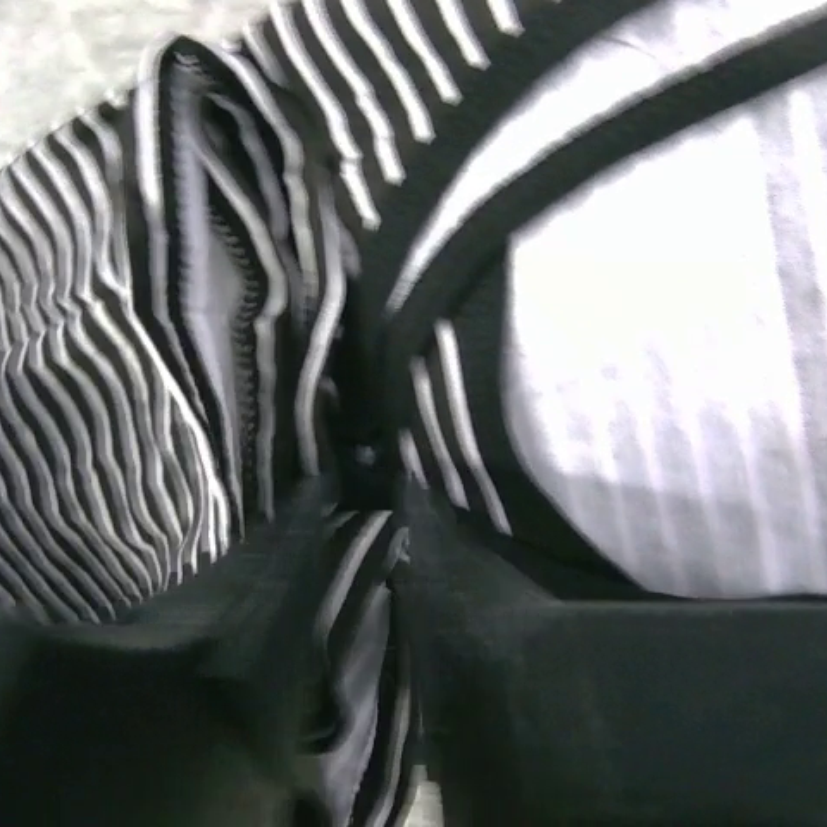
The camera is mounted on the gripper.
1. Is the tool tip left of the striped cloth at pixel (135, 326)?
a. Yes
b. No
b. No
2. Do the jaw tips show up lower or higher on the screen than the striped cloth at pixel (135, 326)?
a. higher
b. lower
b. lower
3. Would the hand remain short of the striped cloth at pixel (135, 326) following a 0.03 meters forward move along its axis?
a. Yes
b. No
a. Yes
